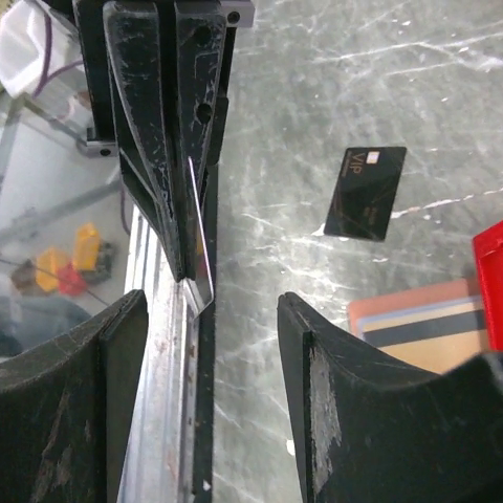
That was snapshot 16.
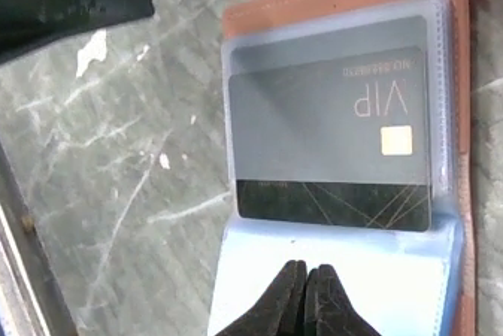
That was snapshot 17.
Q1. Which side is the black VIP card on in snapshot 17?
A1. right

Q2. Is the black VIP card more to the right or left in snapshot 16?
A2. right

